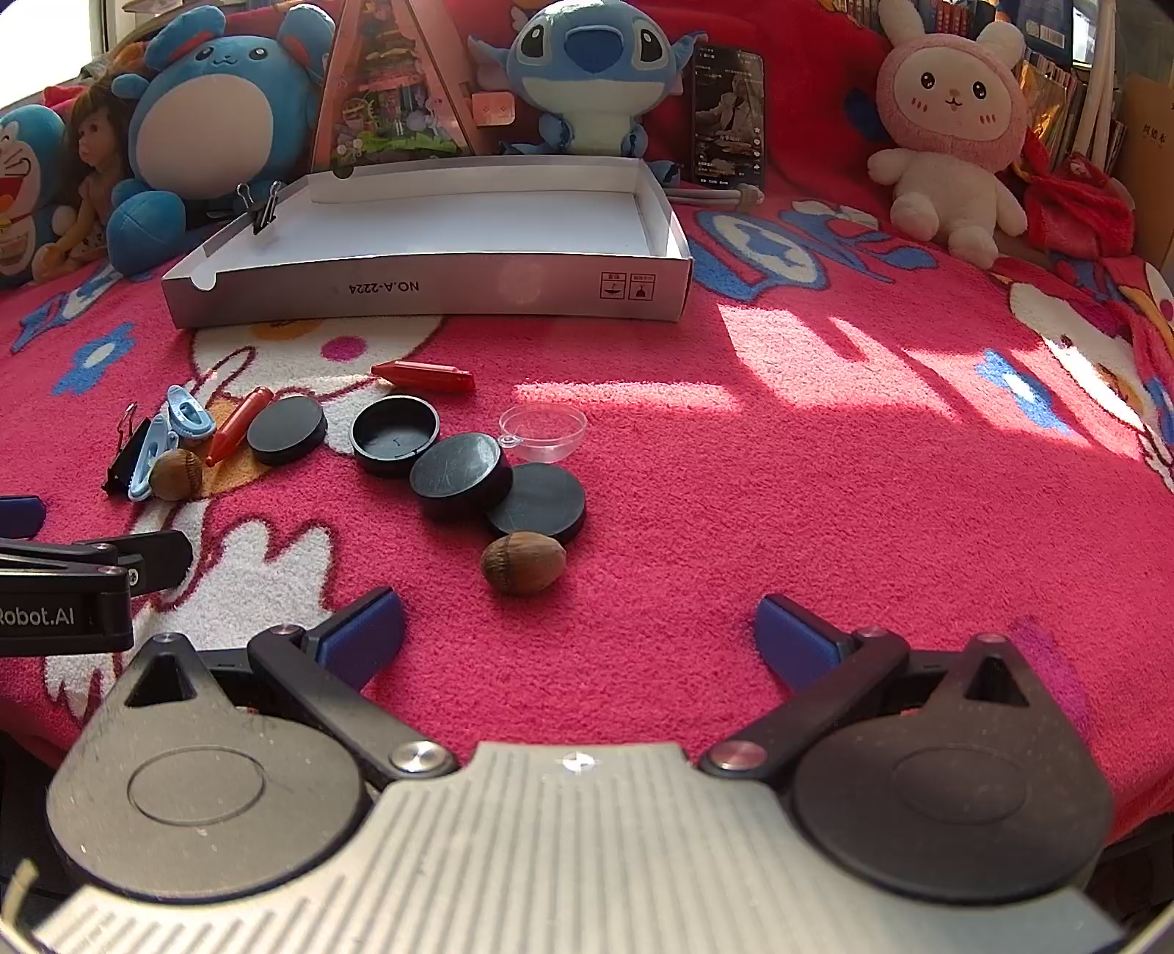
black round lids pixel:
(x=461, y=476)
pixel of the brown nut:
(x=523, y=562)
